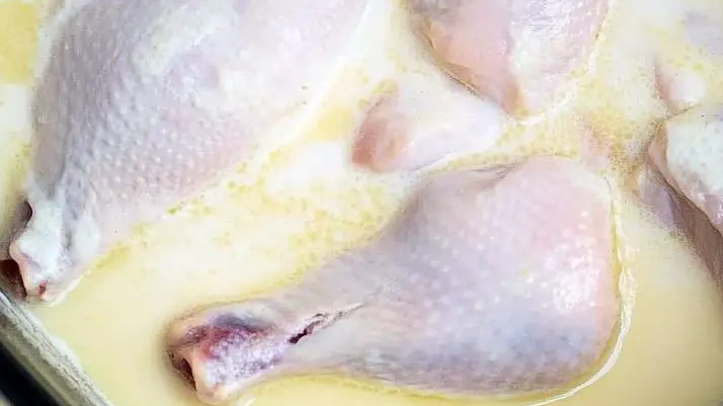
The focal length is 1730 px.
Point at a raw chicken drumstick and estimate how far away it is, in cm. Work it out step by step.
Pixel: (436, 296)
Opposite edges: (178, 367), (614, 249)
Apparent size = sqrt((614 - 178)^2 + (367 - 249)^2) = 452 px
Physical size ≈ 13.0 cm
Depth = focal length * physical size / apparent size = 1730 * 13.0 / 452 = 49.8 cm
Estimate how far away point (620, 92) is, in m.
0.524
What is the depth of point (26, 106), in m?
0.516
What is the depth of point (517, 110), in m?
0.517
